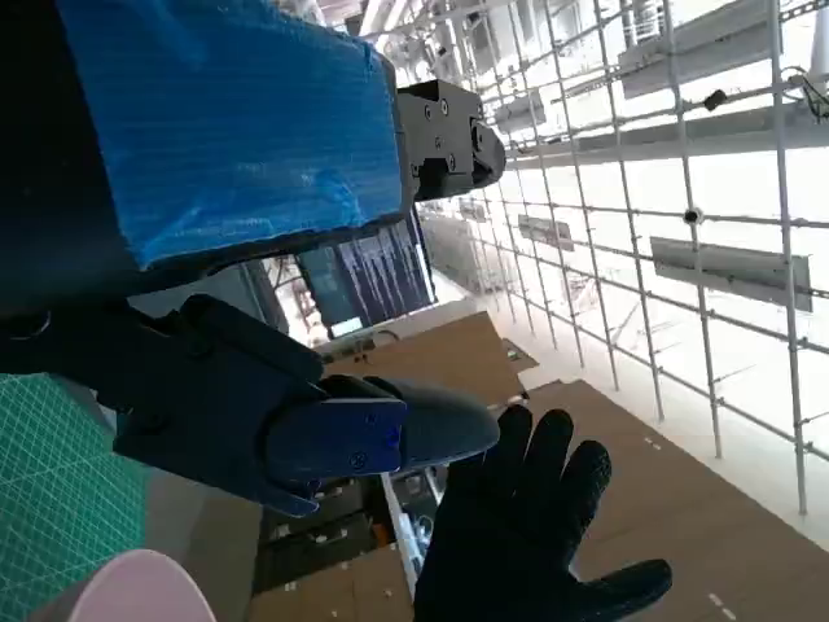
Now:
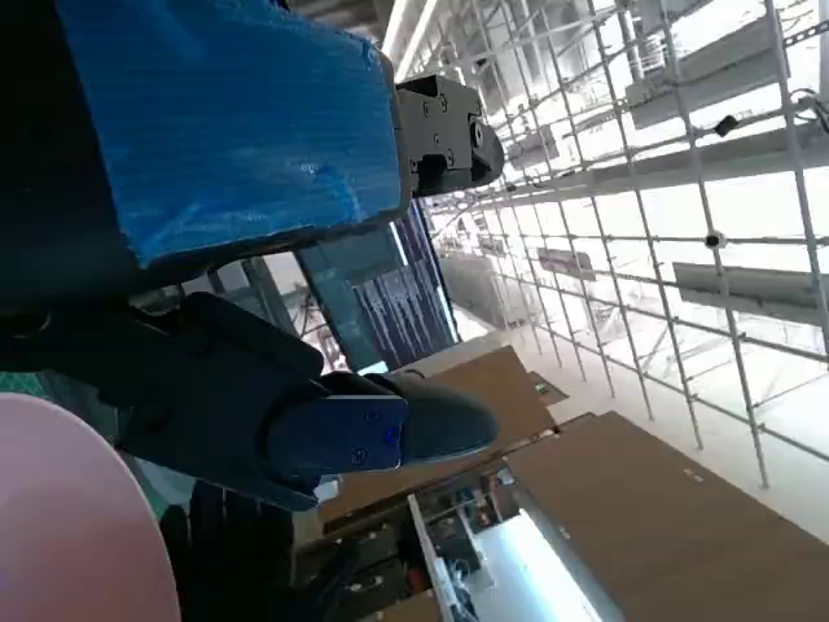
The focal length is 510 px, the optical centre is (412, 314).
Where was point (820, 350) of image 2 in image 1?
[783, 330]
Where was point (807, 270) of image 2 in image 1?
[779, 251]
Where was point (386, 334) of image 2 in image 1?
[358, 291]
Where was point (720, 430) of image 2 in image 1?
[681, 403]
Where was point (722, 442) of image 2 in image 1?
[682, 414]
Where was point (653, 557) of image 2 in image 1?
[609, 520]
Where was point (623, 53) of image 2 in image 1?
[619, 18]
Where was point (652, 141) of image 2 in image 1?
[640, 112]
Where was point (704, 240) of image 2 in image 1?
[682, 215]
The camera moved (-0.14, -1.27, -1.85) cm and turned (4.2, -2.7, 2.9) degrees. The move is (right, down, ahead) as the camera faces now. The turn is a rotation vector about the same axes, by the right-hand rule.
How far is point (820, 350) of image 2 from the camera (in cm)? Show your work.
Match in image 1: (783, 330)
Lens distortion: small
With the camera's turn undone = (783, 330) rotated by (-4.2, 2.7, -2.9) degrees = (824, 349)
Disparity in x = 824 − 820 = 4 px, too small to triangulate
Depth ≈ 239.8 cm
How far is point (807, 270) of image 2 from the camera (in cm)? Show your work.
Match in image 1: (779, 251)
Lens distortion: small
With the camera's turn undone = (779, 251) rotated by (-4.2, 2.7, -2.9) degrees = (811, 268)
Disparity in x = 811 − 807 = 4 px, too small to triangulate
Depth ≈ 229.3 cm
